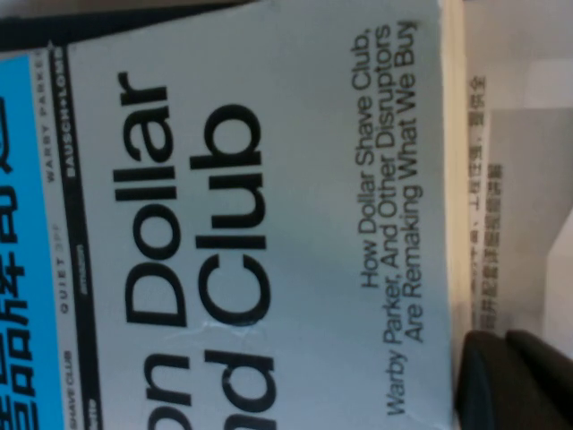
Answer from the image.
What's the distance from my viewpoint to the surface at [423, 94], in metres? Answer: Approx. 0.12 metres.
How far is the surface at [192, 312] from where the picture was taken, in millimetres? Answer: Approx. 151 millimetres.
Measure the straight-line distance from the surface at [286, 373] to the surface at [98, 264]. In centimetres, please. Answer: Approx. 7 centimetres.
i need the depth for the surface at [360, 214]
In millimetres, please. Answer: Approx. 128 millimetres.
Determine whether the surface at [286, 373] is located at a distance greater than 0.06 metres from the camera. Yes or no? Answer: Yes.
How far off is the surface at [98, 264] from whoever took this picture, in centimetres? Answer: Approx. 16 centimetres.
